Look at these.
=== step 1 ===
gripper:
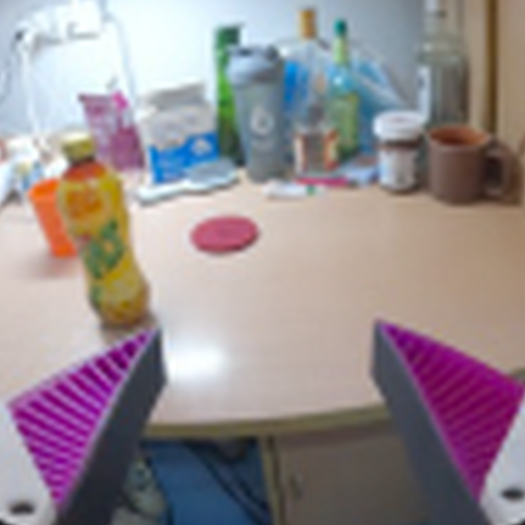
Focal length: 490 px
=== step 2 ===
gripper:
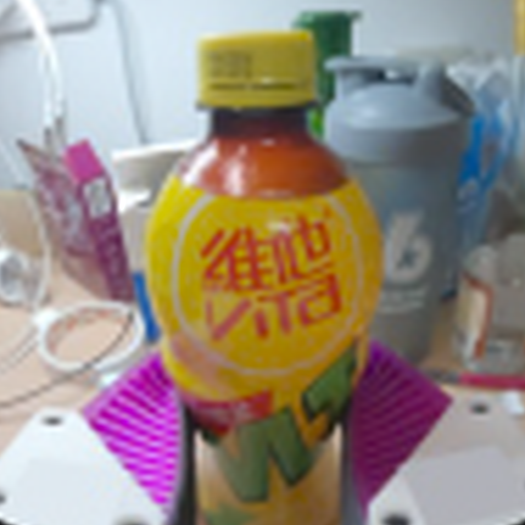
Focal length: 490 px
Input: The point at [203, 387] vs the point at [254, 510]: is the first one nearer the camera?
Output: Yes
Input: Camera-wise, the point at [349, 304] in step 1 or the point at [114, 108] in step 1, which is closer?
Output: The point at [349, 304] in step 1
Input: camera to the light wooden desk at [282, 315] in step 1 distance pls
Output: Roughly 52.1 centimetres
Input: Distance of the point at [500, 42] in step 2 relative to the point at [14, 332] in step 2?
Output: Roughly 60.7 centimetres
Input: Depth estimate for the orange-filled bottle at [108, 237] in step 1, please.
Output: Roughly 46.5 centimetres
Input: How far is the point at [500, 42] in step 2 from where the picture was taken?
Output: Roughly 47.7 centimetres
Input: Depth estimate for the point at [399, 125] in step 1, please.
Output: Roughly 68.6 centimetres
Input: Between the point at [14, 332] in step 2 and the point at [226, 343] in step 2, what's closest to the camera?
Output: The point at [226, 343] in step 2
